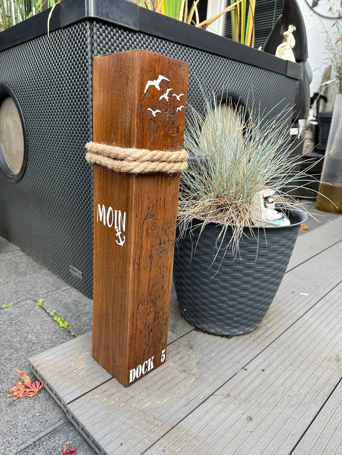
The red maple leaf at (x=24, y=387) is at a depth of 813 millimetres.
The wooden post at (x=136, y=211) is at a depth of 703 millimetres.
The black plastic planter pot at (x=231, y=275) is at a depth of 882 millimetres.
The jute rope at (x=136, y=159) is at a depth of 666 millimetres.
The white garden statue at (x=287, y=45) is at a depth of 1753 millimetres.
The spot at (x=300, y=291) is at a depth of 1181 millimetres.
